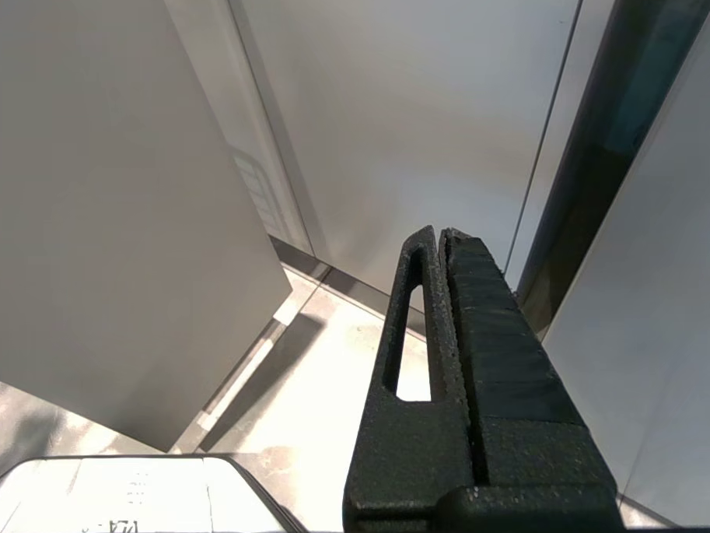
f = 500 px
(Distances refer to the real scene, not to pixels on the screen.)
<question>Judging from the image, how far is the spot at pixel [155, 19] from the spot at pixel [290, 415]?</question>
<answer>roughly 59.5 cm</answer>
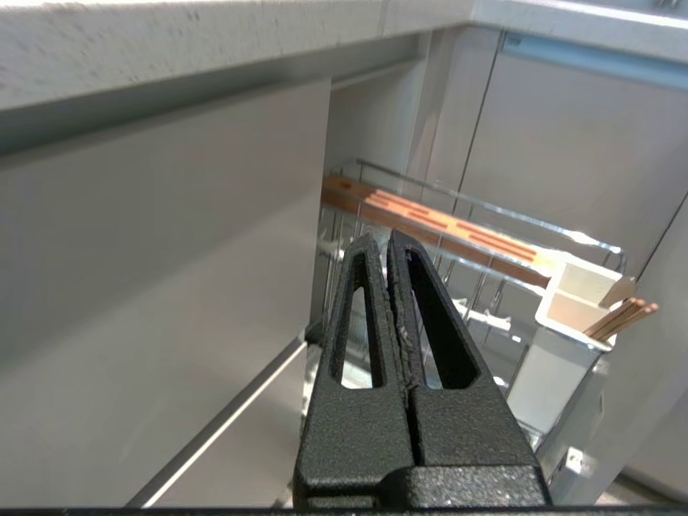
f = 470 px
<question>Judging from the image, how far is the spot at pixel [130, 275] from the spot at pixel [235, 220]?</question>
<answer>roughly 10.9 cm</answer>
